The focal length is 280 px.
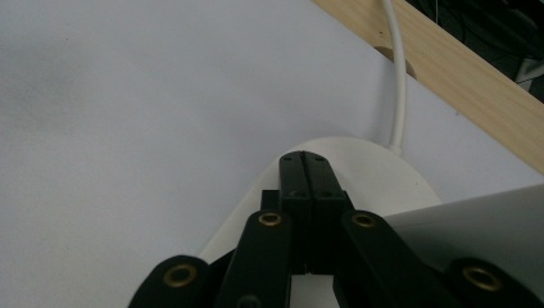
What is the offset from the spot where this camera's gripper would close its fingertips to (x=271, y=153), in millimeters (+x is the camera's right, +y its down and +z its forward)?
(-9, -7, 41)

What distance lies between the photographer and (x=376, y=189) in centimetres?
13.1

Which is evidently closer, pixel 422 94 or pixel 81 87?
pixel 81 87

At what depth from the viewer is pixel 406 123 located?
0.183 metres

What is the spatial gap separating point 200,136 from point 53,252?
0.081 meters

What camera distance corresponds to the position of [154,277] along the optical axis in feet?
0.185

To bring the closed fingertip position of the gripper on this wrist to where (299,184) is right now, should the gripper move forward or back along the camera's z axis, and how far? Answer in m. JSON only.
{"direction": "back", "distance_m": 0.027}

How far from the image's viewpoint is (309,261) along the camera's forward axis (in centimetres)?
8.0

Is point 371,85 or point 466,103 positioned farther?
point 466,103

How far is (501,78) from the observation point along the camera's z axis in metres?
0.240

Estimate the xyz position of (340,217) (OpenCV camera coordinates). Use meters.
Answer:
(0.019, 0.018, 0.077)

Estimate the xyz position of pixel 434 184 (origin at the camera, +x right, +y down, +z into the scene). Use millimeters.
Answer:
(101, 19, 173)

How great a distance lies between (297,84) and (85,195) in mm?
128

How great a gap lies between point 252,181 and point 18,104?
119 mm

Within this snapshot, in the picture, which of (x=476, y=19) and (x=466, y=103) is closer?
(x=466, y=103)

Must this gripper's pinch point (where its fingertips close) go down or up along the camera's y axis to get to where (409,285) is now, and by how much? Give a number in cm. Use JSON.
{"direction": "down", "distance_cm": 1.7}

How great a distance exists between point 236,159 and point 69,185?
7.8 cm

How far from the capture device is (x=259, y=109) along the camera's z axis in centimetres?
16.1

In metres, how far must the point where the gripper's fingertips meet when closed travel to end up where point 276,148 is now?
0.045

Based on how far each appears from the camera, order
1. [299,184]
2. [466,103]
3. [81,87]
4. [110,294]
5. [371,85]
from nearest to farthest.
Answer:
[299,184] → [110,294] → [81,87] → [371,85] → [466,103]

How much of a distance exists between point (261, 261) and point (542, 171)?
261mm

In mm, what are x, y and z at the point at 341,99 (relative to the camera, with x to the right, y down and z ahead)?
(45, -34, 177)

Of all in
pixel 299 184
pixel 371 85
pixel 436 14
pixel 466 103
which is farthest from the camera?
pixel 436 14

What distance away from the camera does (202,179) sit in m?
0.141

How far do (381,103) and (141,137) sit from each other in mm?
147

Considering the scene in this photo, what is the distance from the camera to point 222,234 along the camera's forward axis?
88 millimetres

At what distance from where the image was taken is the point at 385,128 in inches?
6.98
